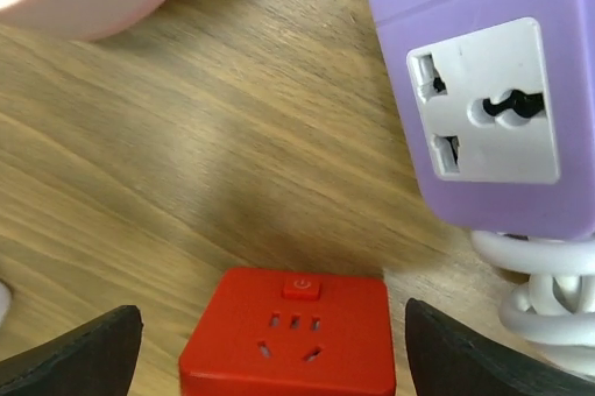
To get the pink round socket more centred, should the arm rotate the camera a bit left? yes
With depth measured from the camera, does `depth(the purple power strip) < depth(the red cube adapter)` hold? yes
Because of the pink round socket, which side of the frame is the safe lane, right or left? right
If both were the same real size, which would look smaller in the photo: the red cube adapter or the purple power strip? the red cube adapter
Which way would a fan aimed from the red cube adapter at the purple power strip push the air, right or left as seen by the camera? right
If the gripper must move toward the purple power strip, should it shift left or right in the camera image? right
